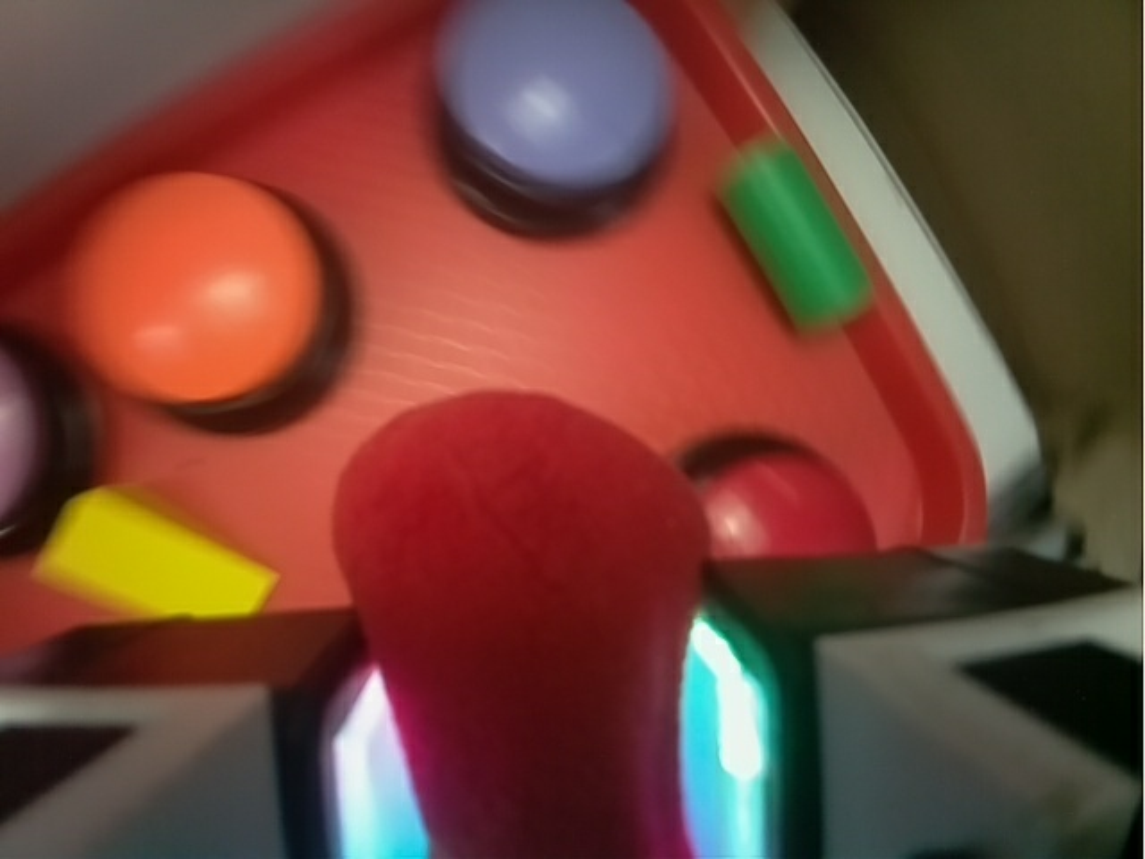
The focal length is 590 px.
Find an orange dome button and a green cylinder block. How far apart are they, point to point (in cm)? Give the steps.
Orange dome button: pixel (199, 289), depth ≈ 17.2 cm
Green cylinder block: pixel (797, 235), depth ≈ 20.6 cm
Gap in the image plane ≈ 19.5 cm
Depth gap = 20.6 - 17.2 = 3.4 cm
Distance = sqrt(gap in the image plane^2 + depth gap^2) = sqrt(19.5^2 + 3.4^2) = 19.8 cm
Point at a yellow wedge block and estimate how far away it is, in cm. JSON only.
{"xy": [152, 561], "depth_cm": 19.3}
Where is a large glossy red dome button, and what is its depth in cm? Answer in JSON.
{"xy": [782, 503], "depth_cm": 19.2}
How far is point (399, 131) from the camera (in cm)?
21.4
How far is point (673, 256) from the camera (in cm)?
22.5
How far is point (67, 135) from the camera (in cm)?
20.1
